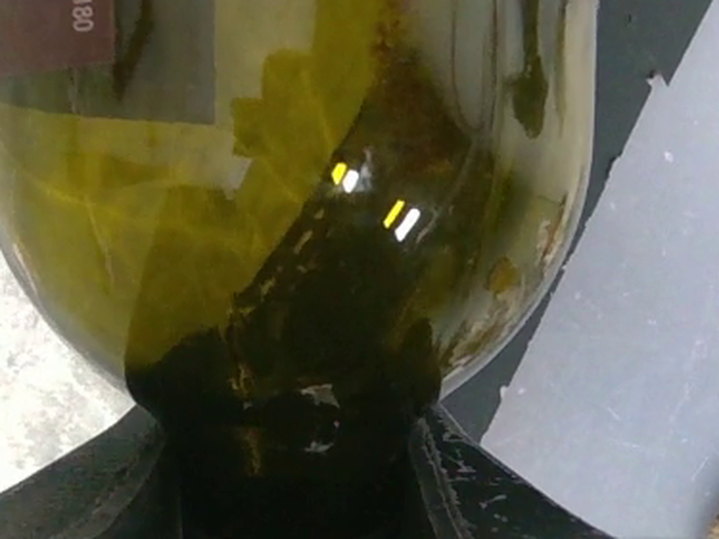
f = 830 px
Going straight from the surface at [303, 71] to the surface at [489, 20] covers 2.0 cm.
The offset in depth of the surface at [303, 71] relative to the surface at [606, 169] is -27.1 cm.
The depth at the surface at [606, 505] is 40.0 cm.
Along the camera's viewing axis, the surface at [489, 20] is 7.9 cm out.
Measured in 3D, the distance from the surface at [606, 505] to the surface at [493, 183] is 35.4 cm.
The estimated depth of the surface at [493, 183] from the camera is 8.5 cm.
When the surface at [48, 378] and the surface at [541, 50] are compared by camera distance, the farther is the surface at [48, 378].
